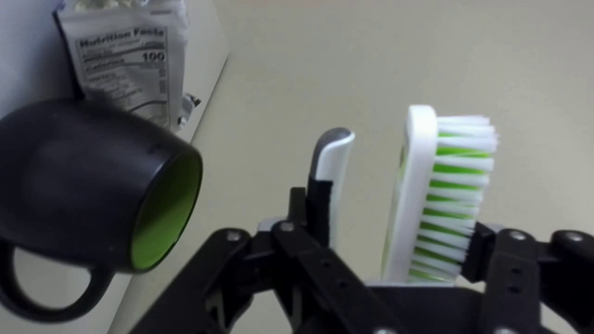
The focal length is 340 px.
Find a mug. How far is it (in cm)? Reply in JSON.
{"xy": [102, 173], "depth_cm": 18.2}
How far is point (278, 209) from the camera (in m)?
0.495
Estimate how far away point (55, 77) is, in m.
0.227
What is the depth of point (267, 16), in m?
0.560
